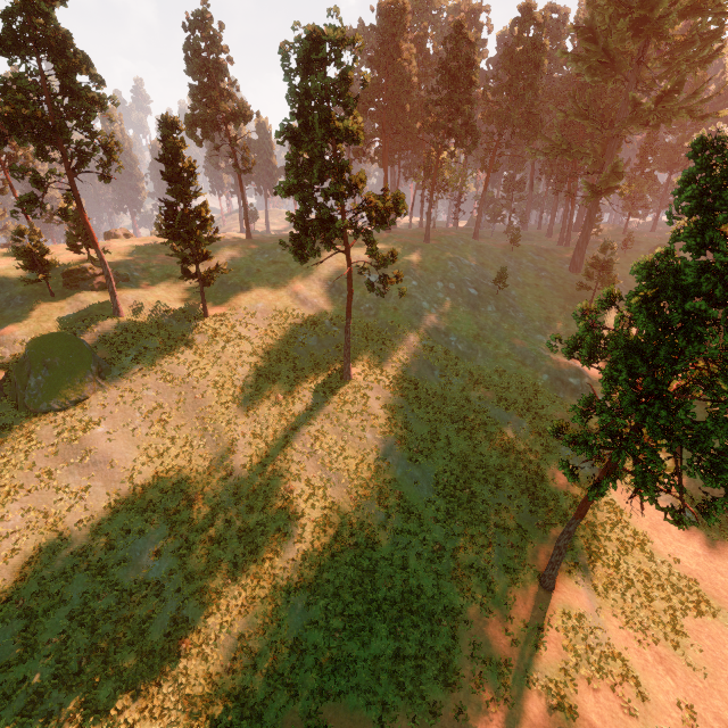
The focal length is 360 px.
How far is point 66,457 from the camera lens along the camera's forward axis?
924 inches

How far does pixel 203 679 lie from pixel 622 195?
63.4 m

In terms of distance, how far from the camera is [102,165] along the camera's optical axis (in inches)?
1198

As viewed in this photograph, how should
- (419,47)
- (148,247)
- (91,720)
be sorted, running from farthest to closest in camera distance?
1. (419,47)
2. (148,247)
3. (91,720)

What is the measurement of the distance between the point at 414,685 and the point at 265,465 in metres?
15.4

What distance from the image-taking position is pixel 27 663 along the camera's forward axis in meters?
16.9

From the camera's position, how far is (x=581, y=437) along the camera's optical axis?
13945 millimetres

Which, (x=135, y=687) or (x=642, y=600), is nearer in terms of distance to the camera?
(x=135, y=687)

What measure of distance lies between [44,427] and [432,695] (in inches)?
1119

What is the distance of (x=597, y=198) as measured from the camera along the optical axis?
166 feet

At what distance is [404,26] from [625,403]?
6315cm

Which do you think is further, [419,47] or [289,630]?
[419,47]

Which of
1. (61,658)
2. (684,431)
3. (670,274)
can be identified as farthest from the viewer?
(61,658)

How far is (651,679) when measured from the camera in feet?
62.4

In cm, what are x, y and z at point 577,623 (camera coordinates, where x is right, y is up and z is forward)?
(1201, -1464, 2050)

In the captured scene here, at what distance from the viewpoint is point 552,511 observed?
26156mm

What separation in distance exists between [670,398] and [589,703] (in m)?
16.6

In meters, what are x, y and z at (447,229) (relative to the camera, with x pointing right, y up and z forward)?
(15.06, 24.28, 65.56)

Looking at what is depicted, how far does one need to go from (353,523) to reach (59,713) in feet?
52.9

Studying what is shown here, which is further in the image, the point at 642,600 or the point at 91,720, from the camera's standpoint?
the point at 642,600

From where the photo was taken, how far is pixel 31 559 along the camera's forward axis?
19.8 metres

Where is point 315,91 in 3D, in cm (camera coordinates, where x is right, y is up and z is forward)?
(-262, 1476, 1972)

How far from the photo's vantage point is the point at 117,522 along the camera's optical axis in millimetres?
21984
